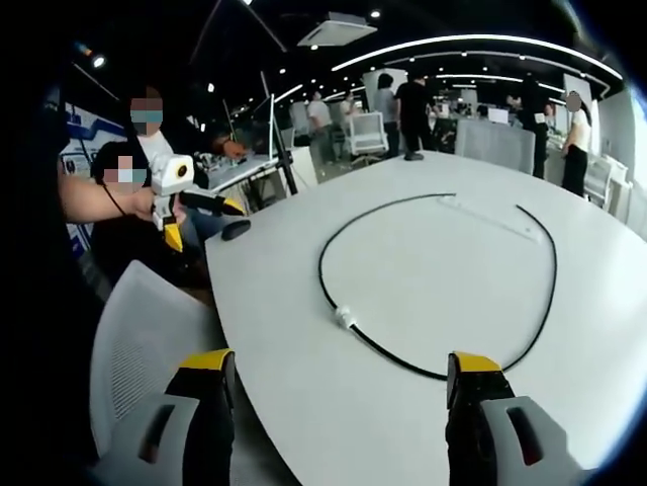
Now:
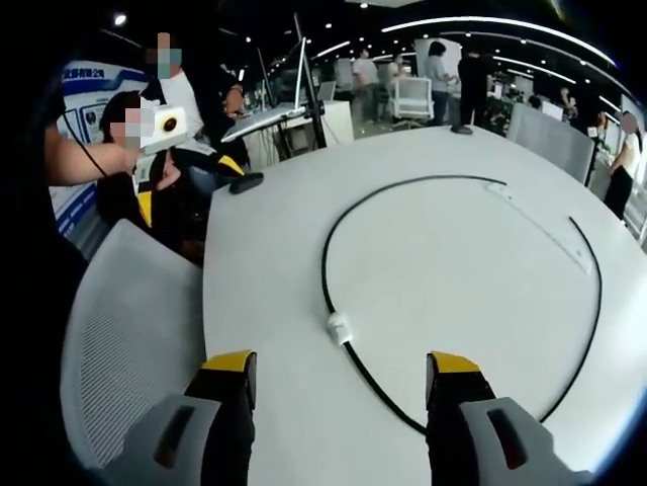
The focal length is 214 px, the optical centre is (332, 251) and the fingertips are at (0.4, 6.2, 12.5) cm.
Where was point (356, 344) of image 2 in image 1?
[360, 325]
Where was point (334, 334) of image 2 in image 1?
[341, 323]
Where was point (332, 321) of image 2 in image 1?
[337, 313]
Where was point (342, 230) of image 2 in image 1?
[329, 253]
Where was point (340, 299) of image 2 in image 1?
[339, 298]
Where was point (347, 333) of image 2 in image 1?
[351, 318]
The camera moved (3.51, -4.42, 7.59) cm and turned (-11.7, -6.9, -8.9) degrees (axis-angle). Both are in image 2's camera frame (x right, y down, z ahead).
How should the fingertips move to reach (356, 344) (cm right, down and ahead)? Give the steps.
Match in image 1: (360, 325)
Lens distortion: small
With the camera's turn undone = (360, 325) rotated by (11.7, 6.9, 8.9) degrees = (376, 285)
Parallax in y = 285 - 344 = -59 px
Pixels from centre = 285 - 251 = 34 px
Depth = (focal length * move down - pixels from centre * move ahead) / parallax = (214 * (-4.42) - 34 * 7.59) / (-59) = (-945.88 - 258.06) / (-59) = -1203.94 / (-59) = 20.4 cm
Right of the camera ~ 2.4 cm
Down from the camera ~ 9.5 cm
Offset = (right, down, depth) - fingertips = (2.4, 9.5, 20.4) - (0.4, 6.2, 12.5) = (2.0, 3.3, 7.9) cm
Between the fingers? no
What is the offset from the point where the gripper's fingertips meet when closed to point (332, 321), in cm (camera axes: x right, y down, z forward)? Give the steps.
Match in image 1: (337, 313)
Lens distortion: small
With the camera's turn undone = (337, 313) rotated by (11.7, 6.9, 8.9) degrees = (356, 270)
Parallax in y = 270 - 321 = -51 px
Pixels from centre = 270 - 251 = 19 px
Depth = (focal length * move down - pixels from centre * move ahead) / parallax = (214 * (-4.42) - 19 * 7.59) / (-51) = (-945.88 - 144.21) / (-51) = -1090.09 / (-51) = 21.4 cm
Right of the camera ~ -0.1 cm
Down from the camera ~ 7.2 cm
Offset = (right, down, depth) - fingertips = (-0.1, 7.2, 21.4) - (0.4, 6.2, 12.5) = (-0.5, 1.0, 8.9) cm
Between the fingers? no
